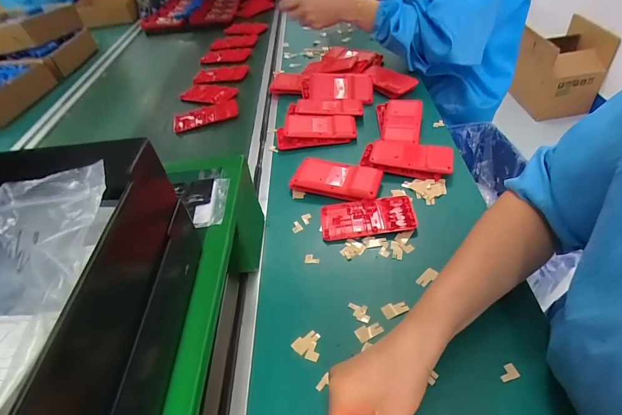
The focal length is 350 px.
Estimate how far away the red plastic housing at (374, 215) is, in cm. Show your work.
Opposite edges: (321, 224), (415, 212)
Actual size ~ 12.6 cm
Size in the image = sqrt((415 - 321)**2 + (224 - 212)**2) = 95 px
Depth = focal length * actual size / size in the image = 350 * 12.6 / 95 = 46.4 cm
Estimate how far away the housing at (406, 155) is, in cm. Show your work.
Opposite edges: (370, 151), (453, 161)
Actual size ~ 12.9 cm
Size in the image = sqrt((453 - 370)**2 + (161 - 151)**2) = 84 px
Depth = focal length * actual size / size in the image = 350 * 12.9 / 84 = 53.8 cm
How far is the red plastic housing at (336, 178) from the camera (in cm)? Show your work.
Opposite edges: (294, 173), (379, 188)
Actual size ~ 12.6 cm
Size in the image = sqrt((379 - 294)**2 + (188 - 173)**2) = 86 px
Depth = focal length * actual size / size in the image = 350 * 12.6 / 86 = 51.3 cm
